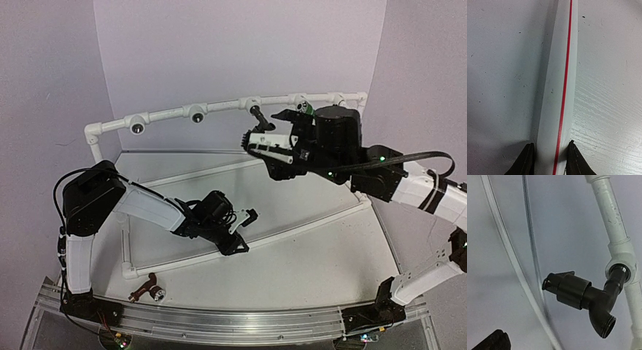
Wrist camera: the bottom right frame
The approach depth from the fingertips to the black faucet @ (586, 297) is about 0.085 m.
